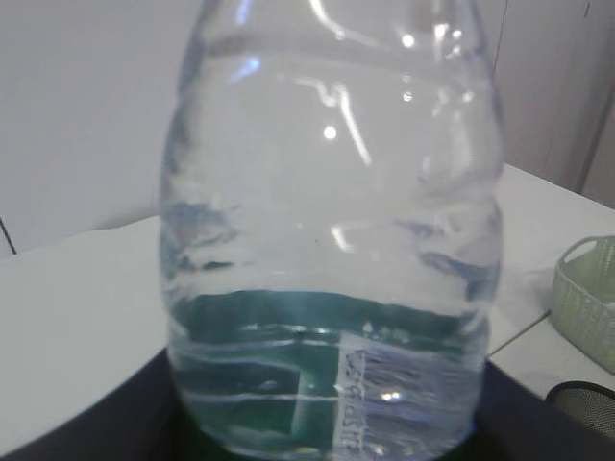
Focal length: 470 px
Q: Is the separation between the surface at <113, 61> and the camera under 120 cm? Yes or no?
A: yes
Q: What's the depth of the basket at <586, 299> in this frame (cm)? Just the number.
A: 55.7
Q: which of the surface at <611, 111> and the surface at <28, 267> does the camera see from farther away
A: surface at <611, 111>
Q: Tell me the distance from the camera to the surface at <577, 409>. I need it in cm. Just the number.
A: 44.1
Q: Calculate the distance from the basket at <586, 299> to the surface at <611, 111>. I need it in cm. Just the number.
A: 155.9
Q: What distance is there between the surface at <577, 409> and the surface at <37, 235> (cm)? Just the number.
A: 79.3
